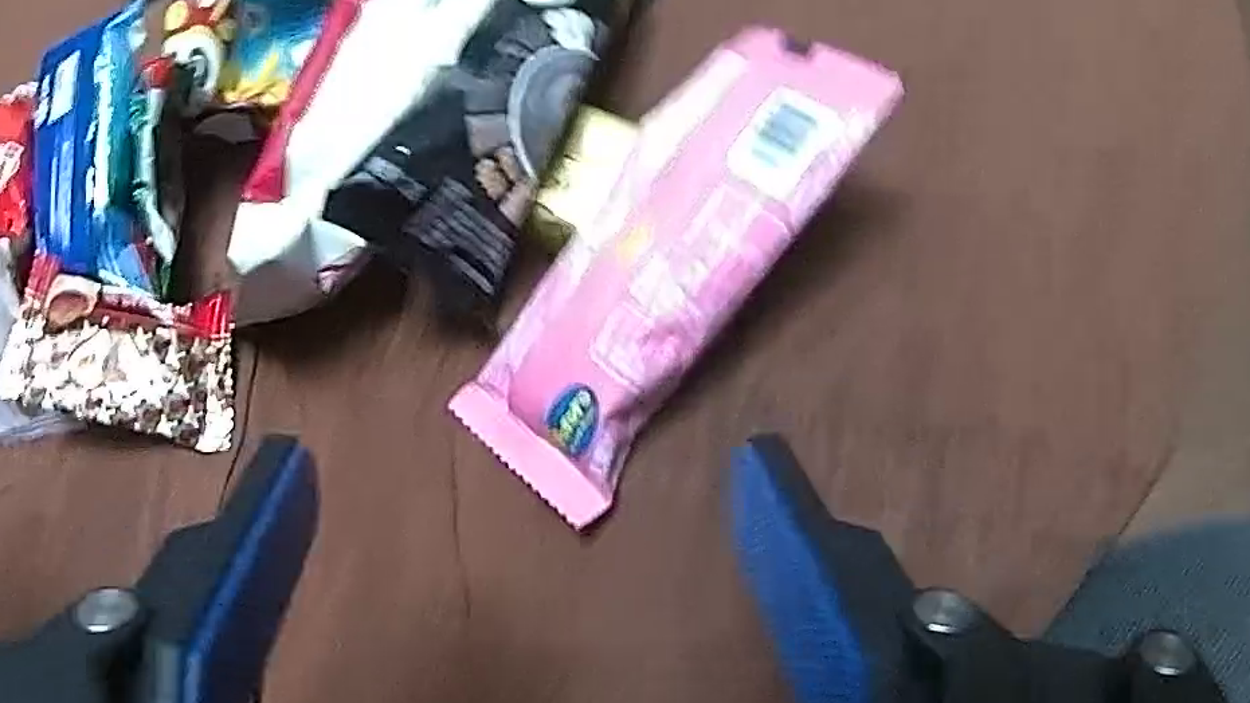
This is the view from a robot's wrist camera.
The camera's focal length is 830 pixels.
<question>Please say whether the brown checkered packet near (x=94, y=353) appears left or right of the pink packet near (x=743, y=153) in the photo.</question>
<answer>left</answer>
<question>To reach the brown checkered packet near (x=94, y=353) in this image, which way should the pink packet near (x=743, y=153) go vertically?</question>
<answer>down</answer>
